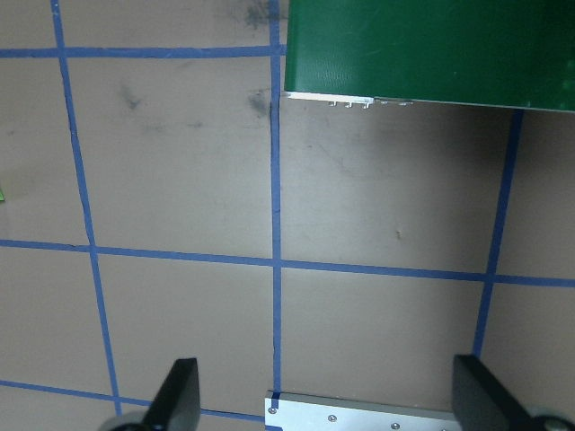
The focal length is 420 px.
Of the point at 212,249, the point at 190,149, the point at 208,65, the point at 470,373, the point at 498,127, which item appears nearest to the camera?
the point at 470,373

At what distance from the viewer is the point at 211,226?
19.57 inches

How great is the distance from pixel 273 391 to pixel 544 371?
1.096 feet

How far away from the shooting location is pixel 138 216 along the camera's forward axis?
1.669ft

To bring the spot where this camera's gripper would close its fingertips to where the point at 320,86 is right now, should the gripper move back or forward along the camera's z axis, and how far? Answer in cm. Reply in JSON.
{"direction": "forward", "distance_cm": 19.6}

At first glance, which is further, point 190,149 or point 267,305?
point 267,305

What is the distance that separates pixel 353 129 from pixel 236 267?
0.706 feet

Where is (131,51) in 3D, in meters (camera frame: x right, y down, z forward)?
(-0.172, -0.176, 0.448)

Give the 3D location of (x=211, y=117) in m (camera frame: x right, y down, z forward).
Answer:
(-0.088, -0.107, 0.456)

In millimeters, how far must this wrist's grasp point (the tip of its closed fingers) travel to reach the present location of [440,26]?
288

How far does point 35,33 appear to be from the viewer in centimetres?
45.9

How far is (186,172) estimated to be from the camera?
0.481 metres

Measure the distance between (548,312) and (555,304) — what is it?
1.2 centimetres

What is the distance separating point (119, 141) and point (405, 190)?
32.9 cm

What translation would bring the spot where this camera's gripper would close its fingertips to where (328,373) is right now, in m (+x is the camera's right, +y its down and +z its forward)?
(0.036, 0.147, 0.375)

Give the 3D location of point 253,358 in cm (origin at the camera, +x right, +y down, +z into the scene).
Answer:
(-5.0, 19.0, 54.7)

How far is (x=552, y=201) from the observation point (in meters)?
0.426

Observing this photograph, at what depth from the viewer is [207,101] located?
45.1 cm

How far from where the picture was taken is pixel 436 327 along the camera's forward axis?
49.0 cm

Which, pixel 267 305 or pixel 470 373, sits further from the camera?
pixel 267 305

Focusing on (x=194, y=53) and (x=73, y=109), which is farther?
(x=73, y=109)

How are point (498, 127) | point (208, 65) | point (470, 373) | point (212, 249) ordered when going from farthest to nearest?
point (212, 249) → point (208, 65) → point (498, 127) → point (470, 373)

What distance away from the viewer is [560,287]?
453 mm

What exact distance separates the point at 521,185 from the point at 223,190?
0.319 meters

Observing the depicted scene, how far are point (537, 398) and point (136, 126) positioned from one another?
1.881ft

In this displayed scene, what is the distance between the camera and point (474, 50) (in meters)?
0.330

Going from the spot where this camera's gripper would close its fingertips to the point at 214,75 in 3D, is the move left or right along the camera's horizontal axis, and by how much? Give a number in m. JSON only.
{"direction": "left", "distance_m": 0.094}
